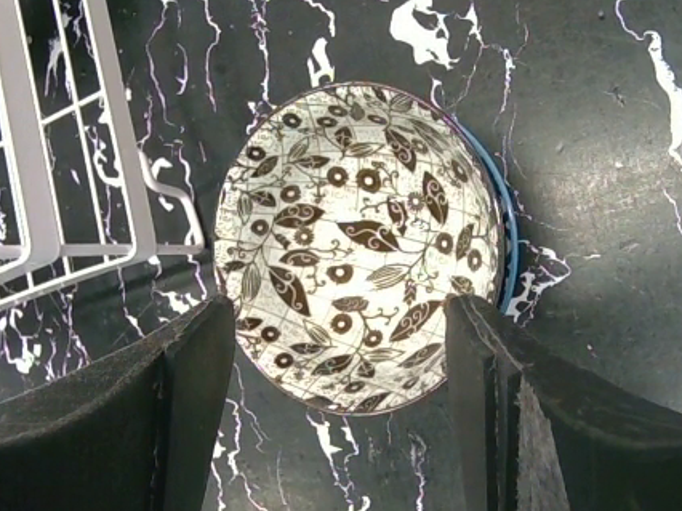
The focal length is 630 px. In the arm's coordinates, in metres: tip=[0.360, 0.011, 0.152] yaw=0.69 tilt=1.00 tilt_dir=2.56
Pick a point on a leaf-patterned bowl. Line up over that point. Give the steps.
Leaf-patterned bowl: pixel (357, 217)
Spot straight below the gripper: (481, 289)
Gap right in the picture ≈ -0.046 m
Gap up in the picture ≈ 0.031 m
Picture right, in the arm's axes = (cos(yaw), sin(yaw)) = (cos(0.69), sin(0.69)) = (0.771, 0.637)
Picture up, in the arm's axes = (-sin(yaw), cos(yaw)) = (-0.637, 0.771)
Move = gap right × picture right + gap up × picture up = -0.046 × (0.771, 0.637) + 0.031 × (-0.637, 0.771) = (-0.055, -0.005) m
Target = tip + move = (0.360, 0.011) + (-0.055, -0.005) = (0.305, 0.006) m
Distance to move = √((-0.055)² + (-0.005)²) = 0.055 m
Already lined up (within 0.02 m)? 0.055 ≥ 0.02, so no
